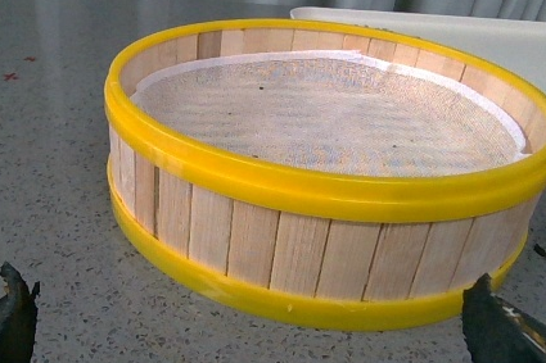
Sideways adjustment for the yellow-rimmed wooden steamer basket @ (285, 241)?
My estimate is 2.3 cm right.

how far is the yellow-rimmed wooden steamer basket @ (285, 241) in front of gripper along the direction its pointing
Around 7.4 cm forward.

